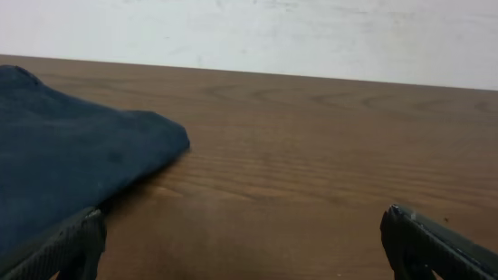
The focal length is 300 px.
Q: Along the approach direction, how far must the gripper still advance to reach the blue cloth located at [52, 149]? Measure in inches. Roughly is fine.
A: 6
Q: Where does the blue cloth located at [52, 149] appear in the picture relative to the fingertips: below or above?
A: above
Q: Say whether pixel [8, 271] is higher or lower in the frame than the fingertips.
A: lower
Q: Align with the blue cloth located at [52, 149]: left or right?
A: left
